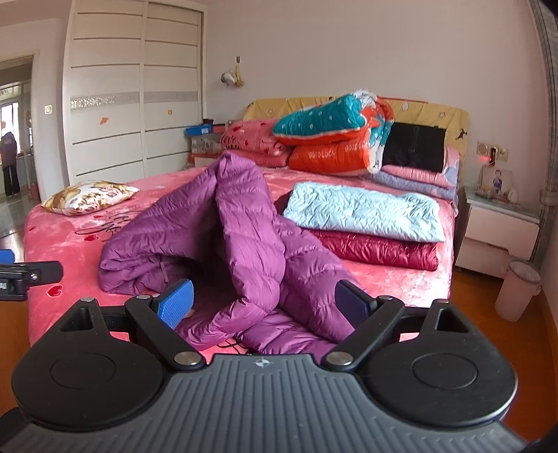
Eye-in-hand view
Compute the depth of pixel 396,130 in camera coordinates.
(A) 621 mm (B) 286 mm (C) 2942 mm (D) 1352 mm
D

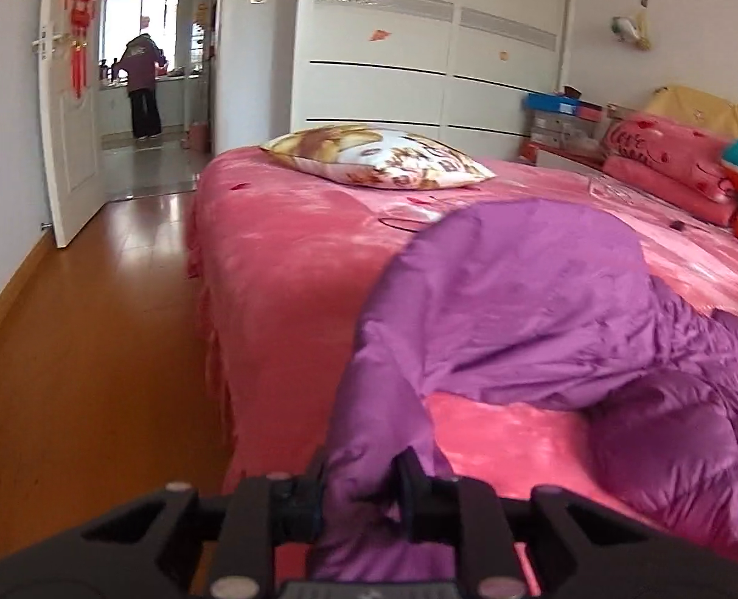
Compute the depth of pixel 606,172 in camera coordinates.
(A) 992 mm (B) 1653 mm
B

